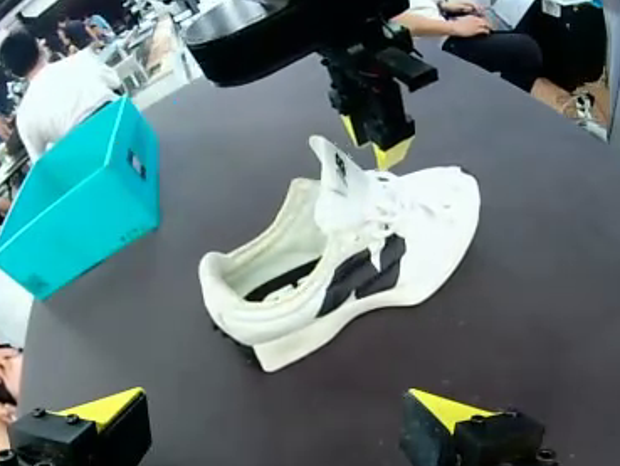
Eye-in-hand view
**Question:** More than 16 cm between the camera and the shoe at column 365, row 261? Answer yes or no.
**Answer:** Yes

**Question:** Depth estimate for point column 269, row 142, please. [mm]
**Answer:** Approximately 592 mm

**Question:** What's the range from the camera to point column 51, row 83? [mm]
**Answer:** Approximately 1039 mm

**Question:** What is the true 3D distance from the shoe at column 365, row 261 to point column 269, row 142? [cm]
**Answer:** Approximately 37 cm

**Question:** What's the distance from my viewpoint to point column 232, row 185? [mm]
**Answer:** Approximately 540 mm

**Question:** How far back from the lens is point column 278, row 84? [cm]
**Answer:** Approximately 75 cm

